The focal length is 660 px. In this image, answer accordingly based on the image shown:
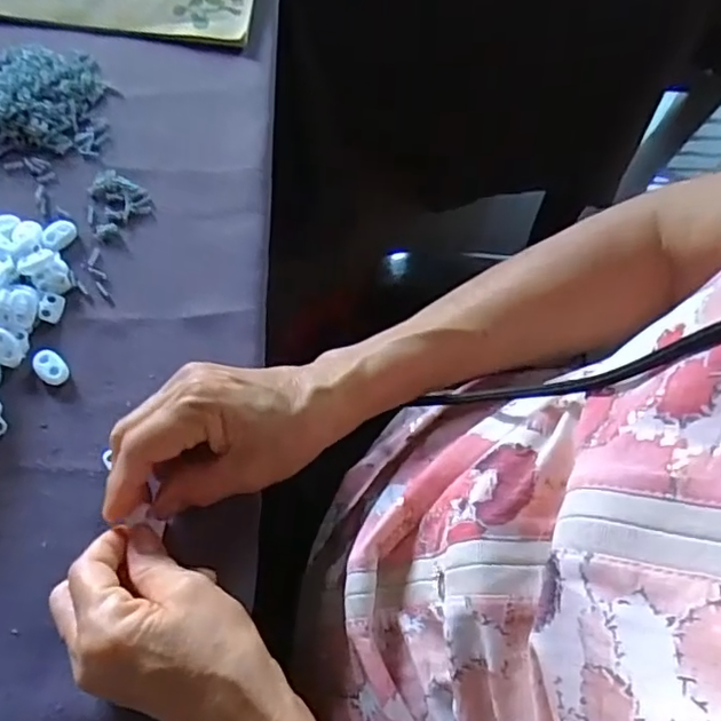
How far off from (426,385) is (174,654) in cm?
18.4

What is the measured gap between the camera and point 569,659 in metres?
0.201

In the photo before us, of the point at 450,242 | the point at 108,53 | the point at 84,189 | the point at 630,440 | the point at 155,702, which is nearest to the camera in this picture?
the point at 630,440

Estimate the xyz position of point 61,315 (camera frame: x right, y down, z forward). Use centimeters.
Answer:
(-17.8, -2.5, 38.2)

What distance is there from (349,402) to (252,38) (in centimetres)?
31.5

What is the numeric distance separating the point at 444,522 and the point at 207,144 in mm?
308

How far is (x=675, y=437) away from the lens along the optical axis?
0.212m

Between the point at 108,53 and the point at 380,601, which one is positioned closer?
the point at 380,601

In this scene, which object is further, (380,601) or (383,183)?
(383,183)

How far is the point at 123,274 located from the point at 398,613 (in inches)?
10.18

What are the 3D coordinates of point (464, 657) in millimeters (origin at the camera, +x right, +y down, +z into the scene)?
(41, 119, 252)

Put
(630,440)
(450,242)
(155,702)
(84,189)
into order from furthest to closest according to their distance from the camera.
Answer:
(450,242) → (84,189) → (155,702) → (630,440)

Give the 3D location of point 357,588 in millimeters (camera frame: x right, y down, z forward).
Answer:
(-2, 103, 285)

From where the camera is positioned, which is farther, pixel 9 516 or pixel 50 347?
pixel 50 347

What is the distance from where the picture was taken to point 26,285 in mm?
381

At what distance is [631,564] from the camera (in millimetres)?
197

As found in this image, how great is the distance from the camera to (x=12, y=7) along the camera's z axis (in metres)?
0.489

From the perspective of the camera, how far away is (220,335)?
15.30 inches

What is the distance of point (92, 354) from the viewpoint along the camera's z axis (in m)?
0.371

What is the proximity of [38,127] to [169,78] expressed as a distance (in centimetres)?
9.8

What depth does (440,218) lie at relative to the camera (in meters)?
1.001

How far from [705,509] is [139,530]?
9.56 inches

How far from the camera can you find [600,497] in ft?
0.694
